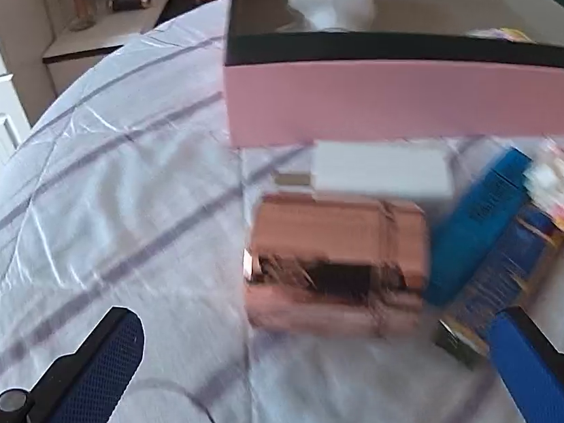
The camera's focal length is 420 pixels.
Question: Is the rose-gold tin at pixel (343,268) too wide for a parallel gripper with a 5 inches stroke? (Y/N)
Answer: N.

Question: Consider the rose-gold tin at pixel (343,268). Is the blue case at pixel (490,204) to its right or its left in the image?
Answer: Right.

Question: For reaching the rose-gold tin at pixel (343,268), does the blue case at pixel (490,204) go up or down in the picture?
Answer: Down.

